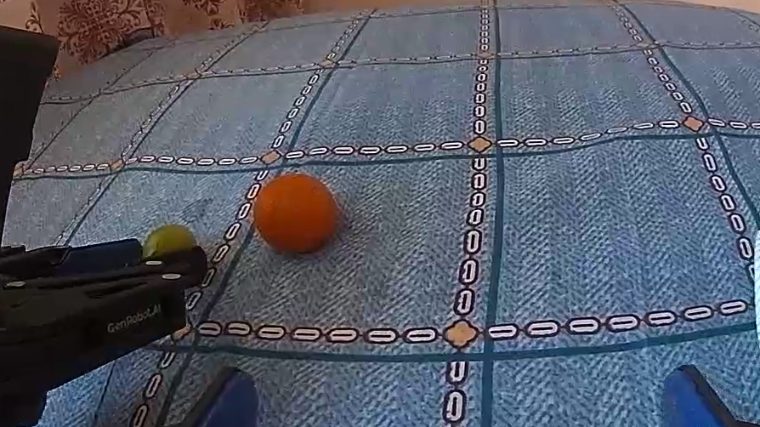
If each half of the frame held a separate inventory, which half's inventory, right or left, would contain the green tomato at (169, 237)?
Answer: left
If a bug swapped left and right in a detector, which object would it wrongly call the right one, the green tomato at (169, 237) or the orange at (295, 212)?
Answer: the green tomato
